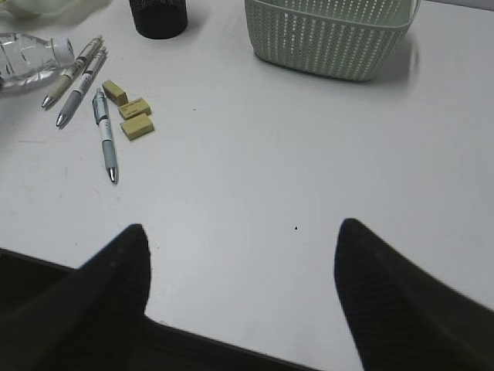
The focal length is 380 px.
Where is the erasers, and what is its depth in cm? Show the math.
Pixel: (126, 116)
Edge pixels: (120, 111), (148, 105)
Size in the image = √((148 − 120)² + (111 − 105)²) = 29 px
Actual size ≈ 3.3 cm
Depth = focal length × actual size ÷ size in the image = 380 × 3.3 ÷ 29 = 43.2 cm
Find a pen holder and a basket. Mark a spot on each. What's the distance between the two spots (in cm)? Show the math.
Pen holder: at (159, 19), depth ≈ 51.5 cm
Basket: at (331, 39), depth ≈ 43.7 cm
Difference in the image plane ≈ 22.2 cm
Depth difference = 51.5 − 43.7 = 7.8 cm
Distance = √(difference in the image plane² + depth difference²) = √(22.2² + 7.8²) = 23.5 cm
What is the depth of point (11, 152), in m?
0.41
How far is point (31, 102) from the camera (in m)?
0.46
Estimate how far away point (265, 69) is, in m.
0.50
